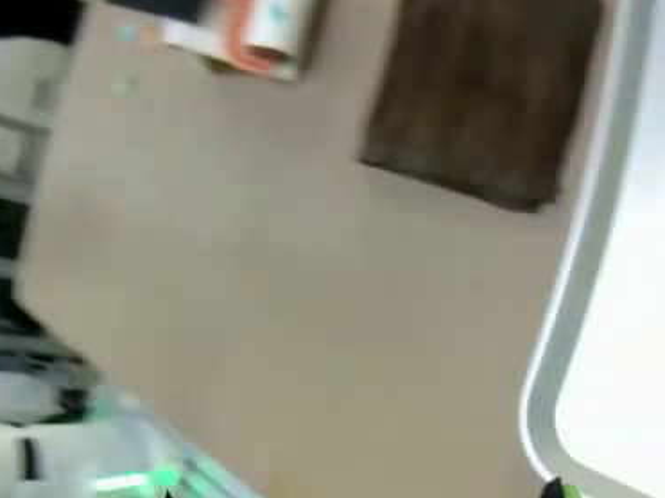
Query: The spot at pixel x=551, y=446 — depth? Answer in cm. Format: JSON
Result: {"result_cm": 37.3}
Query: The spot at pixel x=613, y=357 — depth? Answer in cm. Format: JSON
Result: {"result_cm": 36.7}
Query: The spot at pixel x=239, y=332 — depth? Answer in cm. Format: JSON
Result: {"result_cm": 56.8}
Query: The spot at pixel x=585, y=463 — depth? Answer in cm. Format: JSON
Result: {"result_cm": 36.4}
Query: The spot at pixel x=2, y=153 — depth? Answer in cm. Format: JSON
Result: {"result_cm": 308.8}
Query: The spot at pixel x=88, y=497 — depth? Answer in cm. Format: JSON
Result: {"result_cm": 76.3}
